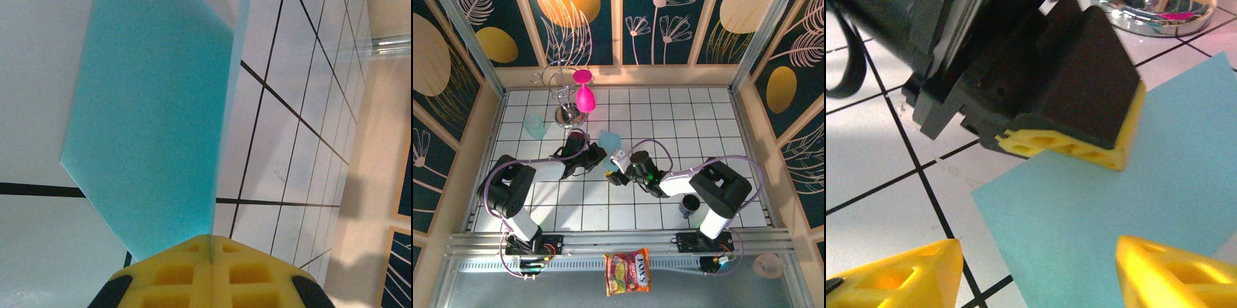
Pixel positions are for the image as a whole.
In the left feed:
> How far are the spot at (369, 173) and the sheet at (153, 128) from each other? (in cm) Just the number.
65.9
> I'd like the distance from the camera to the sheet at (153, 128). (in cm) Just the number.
12.7
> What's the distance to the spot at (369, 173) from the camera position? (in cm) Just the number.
62.1
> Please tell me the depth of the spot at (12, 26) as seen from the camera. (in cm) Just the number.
7.9
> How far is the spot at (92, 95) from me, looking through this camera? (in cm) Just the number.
10.2
